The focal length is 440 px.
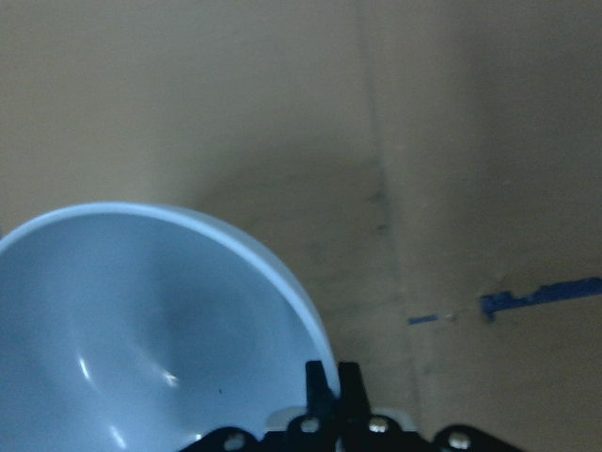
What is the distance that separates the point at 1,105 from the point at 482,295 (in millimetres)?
300

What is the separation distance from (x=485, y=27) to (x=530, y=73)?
0.114 ft

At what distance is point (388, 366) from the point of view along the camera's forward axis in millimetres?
252

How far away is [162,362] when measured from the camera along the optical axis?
19.7cm

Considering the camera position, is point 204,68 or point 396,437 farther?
point 204,68

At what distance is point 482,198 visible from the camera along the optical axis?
242 millimetres

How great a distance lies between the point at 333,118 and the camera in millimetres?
245

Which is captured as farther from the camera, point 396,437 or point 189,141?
point 189,141

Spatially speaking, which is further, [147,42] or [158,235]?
[147,42]

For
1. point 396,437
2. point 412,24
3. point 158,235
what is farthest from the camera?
point 412,24

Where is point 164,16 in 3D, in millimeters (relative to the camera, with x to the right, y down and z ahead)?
(-80, -119, 247)

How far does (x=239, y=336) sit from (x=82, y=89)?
173mm

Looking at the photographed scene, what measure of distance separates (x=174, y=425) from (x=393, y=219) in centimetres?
15.1

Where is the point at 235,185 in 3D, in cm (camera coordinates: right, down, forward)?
(-4.0, -2.3, 25.1)

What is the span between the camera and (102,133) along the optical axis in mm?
253

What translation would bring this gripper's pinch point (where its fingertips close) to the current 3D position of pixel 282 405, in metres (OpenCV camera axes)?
(-0.021, 0.017, 0.022)

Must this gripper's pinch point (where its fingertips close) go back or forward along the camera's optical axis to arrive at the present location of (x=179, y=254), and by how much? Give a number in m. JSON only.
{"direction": "forward", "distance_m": 0.020}

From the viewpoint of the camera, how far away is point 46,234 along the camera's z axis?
0.514ft

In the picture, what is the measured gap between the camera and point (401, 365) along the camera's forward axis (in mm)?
251

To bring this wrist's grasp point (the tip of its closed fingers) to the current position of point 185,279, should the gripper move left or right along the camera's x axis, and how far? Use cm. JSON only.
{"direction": "left", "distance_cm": 6.3}

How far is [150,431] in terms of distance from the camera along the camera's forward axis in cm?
18.9

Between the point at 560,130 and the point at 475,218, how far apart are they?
0.217ft

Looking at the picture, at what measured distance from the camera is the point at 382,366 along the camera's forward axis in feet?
0.83

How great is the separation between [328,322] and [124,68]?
7.39 inches

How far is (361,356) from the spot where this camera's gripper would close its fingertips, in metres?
0.10

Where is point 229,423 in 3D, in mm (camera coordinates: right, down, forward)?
(-33, 87, 191)

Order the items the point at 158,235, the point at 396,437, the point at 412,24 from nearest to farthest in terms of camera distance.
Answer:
the point at 396,437, the point at 158,235, the point at 412,24
